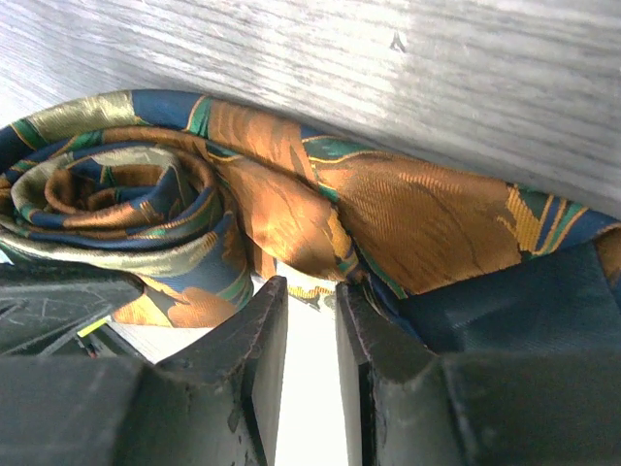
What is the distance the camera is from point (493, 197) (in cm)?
9.3

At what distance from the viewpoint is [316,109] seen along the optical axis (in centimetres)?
11.9

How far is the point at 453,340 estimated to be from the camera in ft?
0.369

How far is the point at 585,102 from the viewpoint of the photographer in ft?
0.259

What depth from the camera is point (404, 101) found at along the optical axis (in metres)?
0.102

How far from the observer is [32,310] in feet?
0.461

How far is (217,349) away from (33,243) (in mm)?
82

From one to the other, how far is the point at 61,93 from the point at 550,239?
0.746 feet

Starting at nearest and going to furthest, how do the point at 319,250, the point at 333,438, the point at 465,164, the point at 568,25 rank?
the point at 568,25 → the point at 465,164 → the point at 319,250 → the point at 333,438

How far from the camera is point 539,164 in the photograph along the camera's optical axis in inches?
3.53

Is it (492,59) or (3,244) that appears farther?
(3,244)

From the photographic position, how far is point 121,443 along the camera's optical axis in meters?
0.033

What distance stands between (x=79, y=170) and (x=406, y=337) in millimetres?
124

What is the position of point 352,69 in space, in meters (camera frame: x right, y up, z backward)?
(0.011, 0.041, -0.106)

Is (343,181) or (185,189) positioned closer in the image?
(343,181)

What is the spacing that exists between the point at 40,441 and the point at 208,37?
12.7cm

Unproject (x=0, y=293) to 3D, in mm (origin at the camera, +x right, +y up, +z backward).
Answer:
(-96, -19, -130)

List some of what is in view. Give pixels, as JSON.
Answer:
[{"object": "roll", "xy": [107, 204]}]
